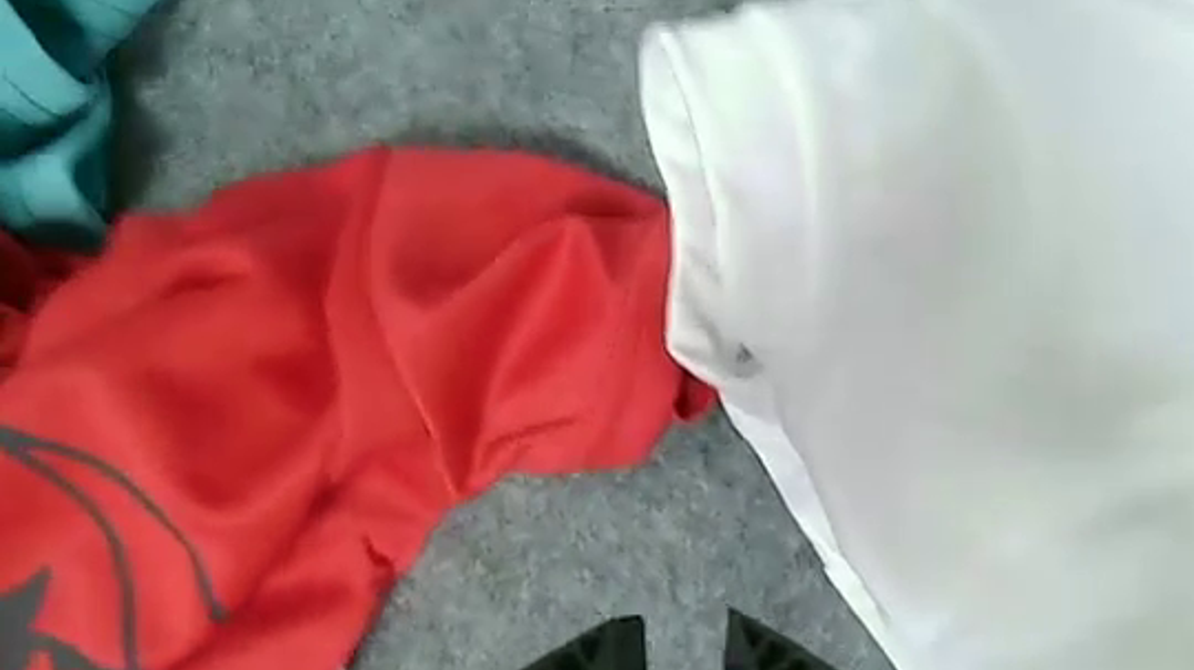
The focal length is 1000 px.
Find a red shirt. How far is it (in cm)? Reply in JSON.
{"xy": [310, 452], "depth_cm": 18.9}
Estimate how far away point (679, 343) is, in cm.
22.6
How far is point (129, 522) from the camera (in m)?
0.199
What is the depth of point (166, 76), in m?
0.256
